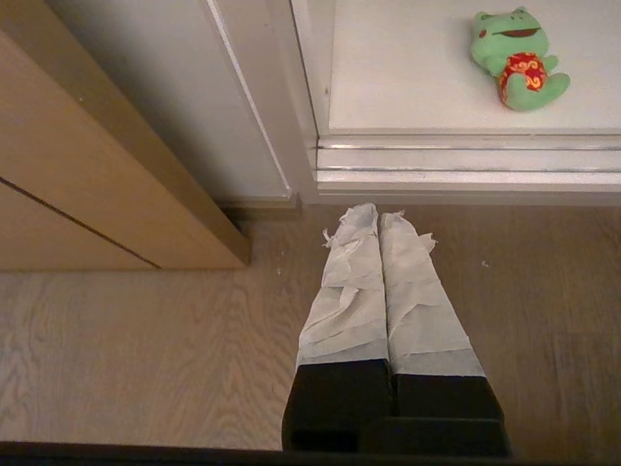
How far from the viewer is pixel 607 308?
2.096 ft

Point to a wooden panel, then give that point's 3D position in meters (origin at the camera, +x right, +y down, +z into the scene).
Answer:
[49,162], at (-0.236, -0.064, 0.393)

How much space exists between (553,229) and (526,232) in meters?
0.045

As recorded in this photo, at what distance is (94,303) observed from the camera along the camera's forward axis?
0.756 m

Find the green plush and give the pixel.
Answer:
[519, 58]

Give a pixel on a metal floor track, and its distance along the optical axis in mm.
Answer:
(527, 162), 668 mm

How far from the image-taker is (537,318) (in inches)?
25.50

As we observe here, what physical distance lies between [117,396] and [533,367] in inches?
26.15

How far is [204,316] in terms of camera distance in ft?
2.362

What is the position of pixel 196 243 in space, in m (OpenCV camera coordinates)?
(-0.159, 0.014, 0.598)

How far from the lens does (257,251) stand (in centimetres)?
74.7

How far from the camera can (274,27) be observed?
1.300ft

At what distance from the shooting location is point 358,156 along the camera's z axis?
2.332 ft

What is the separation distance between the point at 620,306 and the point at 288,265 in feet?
1.786

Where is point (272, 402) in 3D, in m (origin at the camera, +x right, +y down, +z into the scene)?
(-0.059, 0.265, 0.658)

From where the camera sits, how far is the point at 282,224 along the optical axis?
2.488ft

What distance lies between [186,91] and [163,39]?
73mm
